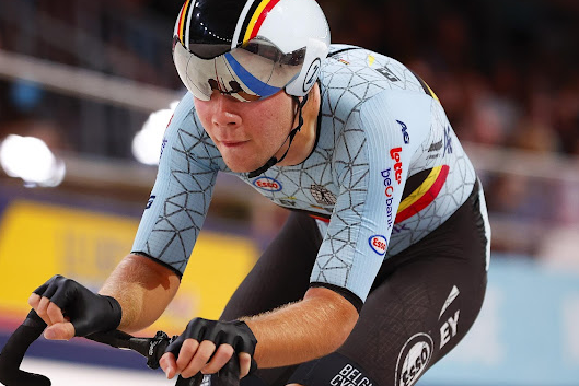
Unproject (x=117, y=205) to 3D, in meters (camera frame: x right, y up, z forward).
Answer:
(-1.06, -0.07, 12.90)

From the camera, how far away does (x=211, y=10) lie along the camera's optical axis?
5.00 metres

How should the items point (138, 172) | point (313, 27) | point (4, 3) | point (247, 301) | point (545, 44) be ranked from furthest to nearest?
point (545, 44)
point (4, 3)
point (138, 172)
point (247, 301)
point (313, 27)

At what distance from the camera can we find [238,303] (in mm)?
6567

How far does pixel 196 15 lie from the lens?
5023 millimetres

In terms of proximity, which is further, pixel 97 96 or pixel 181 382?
pixel 97 96

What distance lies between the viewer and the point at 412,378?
592 cm

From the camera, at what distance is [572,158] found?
20261 millimetres

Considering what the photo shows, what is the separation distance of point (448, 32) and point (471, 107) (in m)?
3.87

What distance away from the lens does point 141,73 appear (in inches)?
673

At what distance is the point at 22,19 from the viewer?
50.8 ft

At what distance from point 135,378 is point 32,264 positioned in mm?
980

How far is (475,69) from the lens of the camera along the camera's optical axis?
23.4 metres

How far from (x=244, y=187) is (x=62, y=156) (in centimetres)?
162

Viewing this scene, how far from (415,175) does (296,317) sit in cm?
127

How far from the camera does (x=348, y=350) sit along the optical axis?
5.70m

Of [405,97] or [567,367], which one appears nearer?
[405,97]

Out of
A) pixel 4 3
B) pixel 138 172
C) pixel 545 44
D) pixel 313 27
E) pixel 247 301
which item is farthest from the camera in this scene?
pixel 545 44

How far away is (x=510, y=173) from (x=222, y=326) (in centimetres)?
1064

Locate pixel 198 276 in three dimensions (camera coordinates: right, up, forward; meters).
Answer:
(-0.58, -0.53, 13.45)

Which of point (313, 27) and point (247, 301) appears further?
point (247, 301)

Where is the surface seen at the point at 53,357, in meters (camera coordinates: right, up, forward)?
(-1.46, -1.01, 12.91)

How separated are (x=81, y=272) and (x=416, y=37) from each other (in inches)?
436
